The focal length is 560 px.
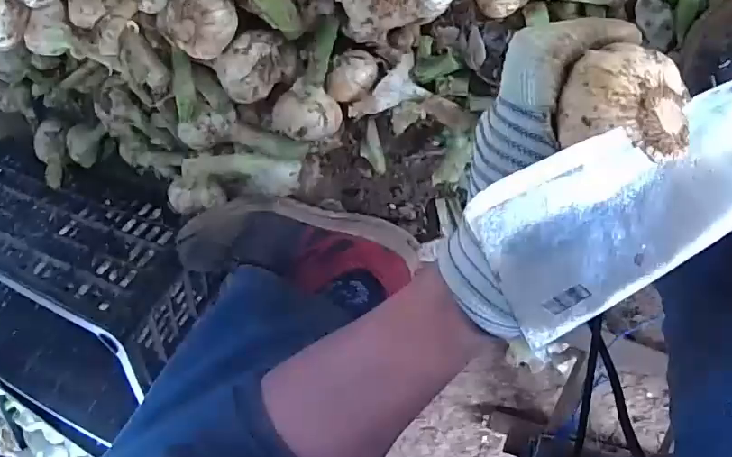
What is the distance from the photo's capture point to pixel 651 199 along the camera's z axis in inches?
6.63

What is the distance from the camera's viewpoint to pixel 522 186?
0.16m

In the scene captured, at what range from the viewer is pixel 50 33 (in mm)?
401

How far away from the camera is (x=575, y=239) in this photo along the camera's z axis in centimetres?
16.4

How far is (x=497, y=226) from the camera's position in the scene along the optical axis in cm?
15.9

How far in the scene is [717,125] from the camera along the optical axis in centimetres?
17.4

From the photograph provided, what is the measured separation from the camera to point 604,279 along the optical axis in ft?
0.54

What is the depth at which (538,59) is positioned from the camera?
18.0 centimetres

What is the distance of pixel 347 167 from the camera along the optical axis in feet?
1.93
